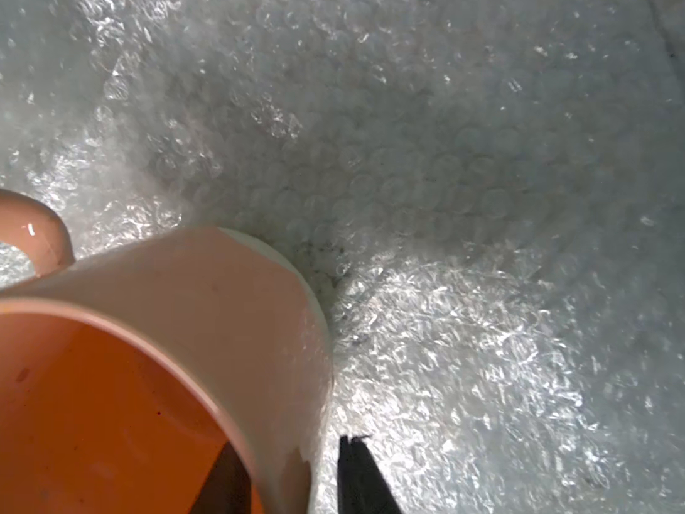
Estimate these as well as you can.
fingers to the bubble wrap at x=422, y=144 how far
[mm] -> 105 mm
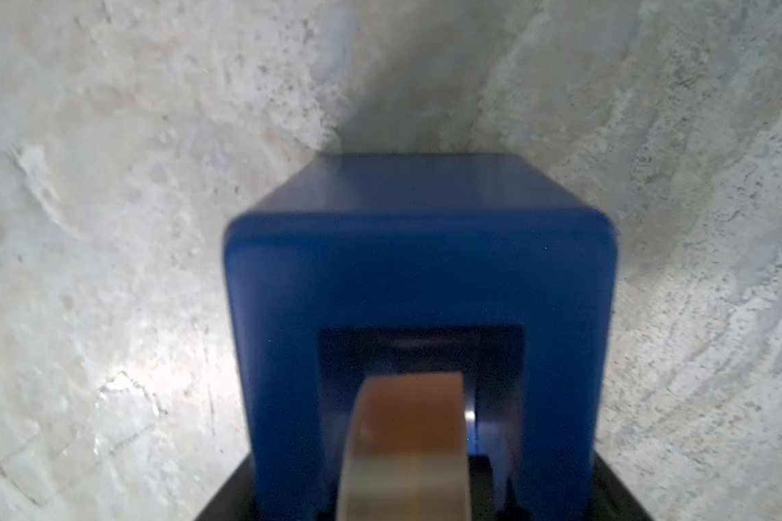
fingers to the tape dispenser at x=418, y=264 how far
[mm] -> 53 mm
